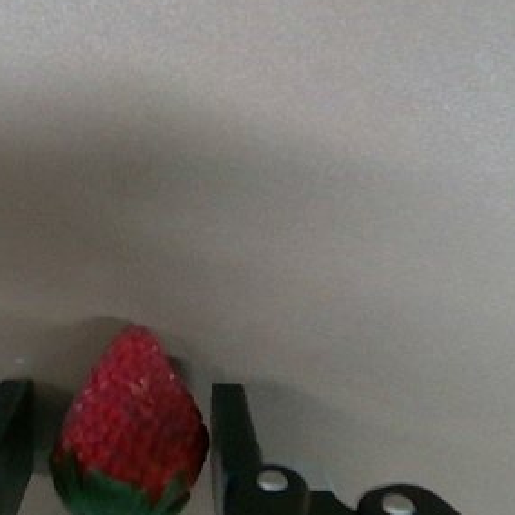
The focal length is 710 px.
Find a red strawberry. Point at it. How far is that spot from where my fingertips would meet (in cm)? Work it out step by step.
Where the fingertips would meet: at (119, 424), depth: about 16.4 cm
Red strawberry: at (131, 430), depth: about 13.3 cm
Ahead = object depth - fingertip depth = 13.3 - 16.4 = -3.1 cm
Right of the fingertips: about 0.4 cm
Down from the fingertips: about -1.1 cm
Distance = sqrt(ahead^2 + right^2 + down^2) = sqrt((-3.1)^2 + 0.4^2 + (-1.1)^2) = 3.3 cm
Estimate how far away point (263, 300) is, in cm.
15.9
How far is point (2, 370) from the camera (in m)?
0.150
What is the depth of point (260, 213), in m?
0.155
